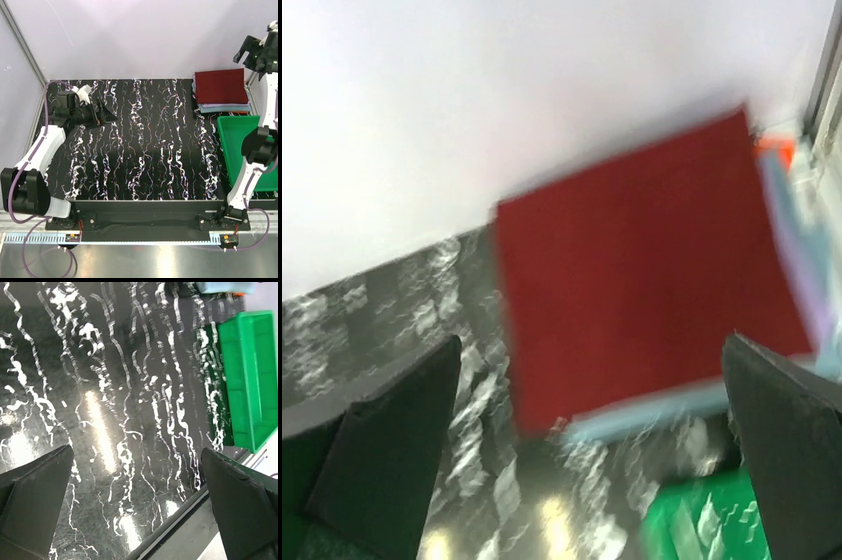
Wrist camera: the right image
does the surface at 480,21 sit closer to the lens than the surface at 405,118 does
Write 1 for yes and 0 for no.
Answer: 1
Depth reading at the surface at 540,132? Measure in metres. Roughly is fine.
Answer: Estimated at 0.40 m.
Work out how far the maroon tee near 643,269 is from the camera's viewpoint. Measure in metres. Roughly is fine.
Answer: 0.40 m, roughly.
Of the surface at 421,110 and the surface at 629,475, which has the smaller depth?
Answer: The surface at 421,110.
please estimate depth for the surface at 646,311
Measure in metres. Roughly is fine.
Answer: Depth: 0.39 m.
distance camera the surface at 552,293
Measure in metres. Roughly is fine.
Answer: Around 0.43 m.
